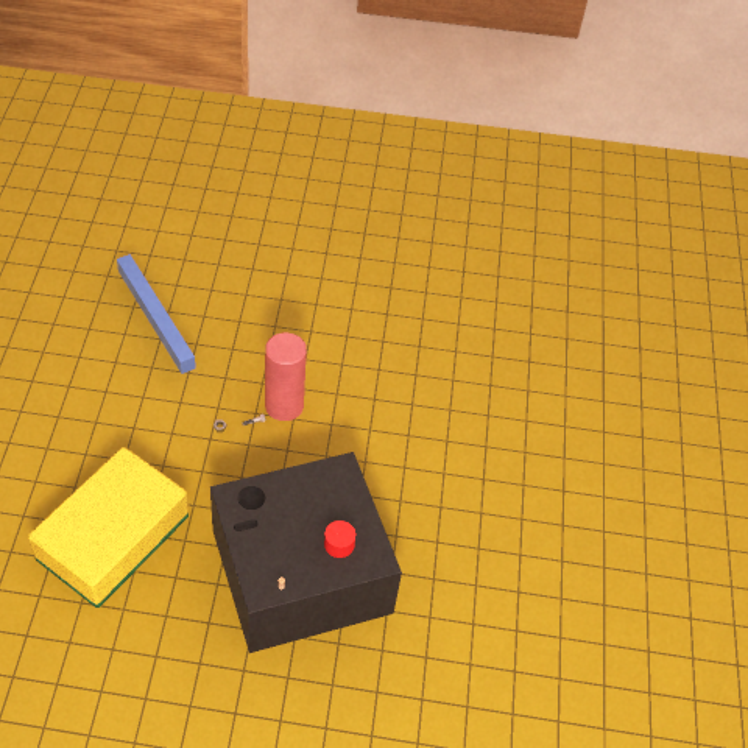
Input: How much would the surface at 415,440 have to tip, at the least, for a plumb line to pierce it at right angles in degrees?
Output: 0
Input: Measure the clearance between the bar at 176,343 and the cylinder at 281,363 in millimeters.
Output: 72
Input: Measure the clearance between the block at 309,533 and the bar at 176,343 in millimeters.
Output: 162
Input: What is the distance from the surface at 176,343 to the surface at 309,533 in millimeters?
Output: 254
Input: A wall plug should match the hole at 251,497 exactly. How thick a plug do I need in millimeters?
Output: 21
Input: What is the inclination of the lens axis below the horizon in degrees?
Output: 52
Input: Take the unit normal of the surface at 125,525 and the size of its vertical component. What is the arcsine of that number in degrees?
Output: 90
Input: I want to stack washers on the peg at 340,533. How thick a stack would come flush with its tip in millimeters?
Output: 15
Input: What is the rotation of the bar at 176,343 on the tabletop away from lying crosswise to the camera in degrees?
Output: 59
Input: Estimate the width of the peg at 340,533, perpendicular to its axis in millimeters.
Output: 22
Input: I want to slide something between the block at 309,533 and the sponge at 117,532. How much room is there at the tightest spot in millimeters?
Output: 24
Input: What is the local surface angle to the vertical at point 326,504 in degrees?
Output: 90
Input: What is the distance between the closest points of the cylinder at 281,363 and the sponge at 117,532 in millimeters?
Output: 118
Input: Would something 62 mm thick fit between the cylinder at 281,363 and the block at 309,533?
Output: yep
